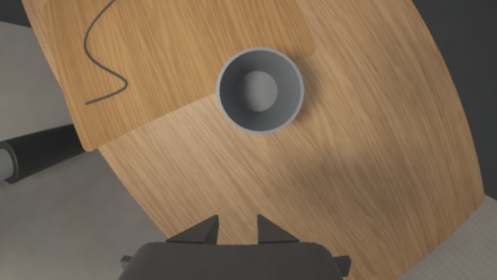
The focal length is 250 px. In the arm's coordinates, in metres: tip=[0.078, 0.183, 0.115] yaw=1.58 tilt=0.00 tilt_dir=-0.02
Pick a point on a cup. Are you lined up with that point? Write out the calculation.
Cup: pixel (259, 90)
Going straight down, the gripper lands at: (244, 152)
Error right in the image ≈ 0.023 m
Error up in the image ≈ 0.085 m
Image right, in the arm's axes = (cos(yaw), sin(yaw)) = (cos(1.58), sin(1.58)) = (-0.009, 1.000)
Image up, in the arm's axes = (-sin(yaw), cos(yaw)) = (-1.000, -0.009)
Move = error right * image right + error up * image up = 0.023 * (-0.009, 1.000) + 0.085 * (-1.000, -0.009) = (-0.085, 0.022) m
Target = tip + move = (0.078, 0.183) + (-0.085, 0.022) = (-0.007, 0.205) m
Length of the move = sqrt((-0.085)^2 + 0.022^2) = 0.088 m
Lined up (within 0.02 m)? 0.088 >= 0.02, so no
